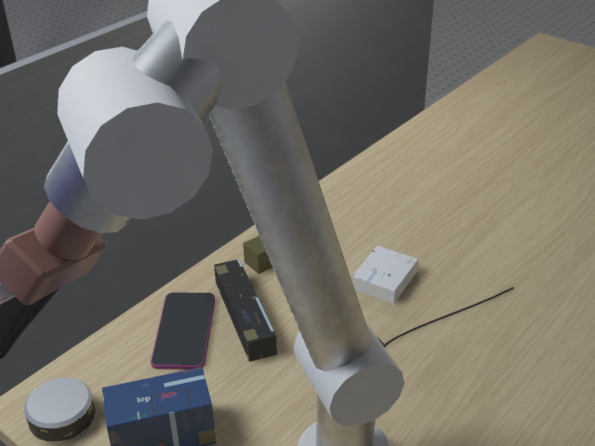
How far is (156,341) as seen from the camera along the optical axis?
1.168m

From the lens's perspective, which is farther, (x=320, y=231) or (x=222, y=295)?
(x=222, y=295)

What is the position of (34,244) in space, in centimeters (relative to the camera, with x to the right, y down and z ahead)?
(-19.6, 1.6, 60.9)

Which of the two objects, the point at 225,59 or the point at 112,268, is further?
the point at 112,268

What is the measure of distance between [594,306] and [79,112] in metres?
0.926

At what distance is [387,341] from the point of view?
3.851 ft

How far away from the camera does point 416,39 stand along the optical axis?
224.7cm

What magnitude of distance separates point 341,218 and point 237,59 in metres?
0.854

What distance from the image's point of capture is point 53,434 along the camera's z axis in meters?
1.020

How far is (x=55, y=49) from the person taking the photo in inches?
53.34

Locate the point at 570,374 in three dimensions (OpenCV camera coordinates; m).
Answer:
(0.373, 0.208, 1.117)

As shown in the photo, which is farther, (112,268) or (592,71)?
(592,71)

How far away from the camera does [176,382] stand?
1.015 m

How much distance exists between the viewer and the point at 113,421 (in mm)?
965

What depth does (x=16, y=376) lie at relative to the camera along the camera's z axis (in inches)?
60.98

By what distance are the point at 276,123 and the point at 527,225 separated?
863mm

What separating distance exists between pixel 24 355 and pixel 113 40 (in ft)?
2.012
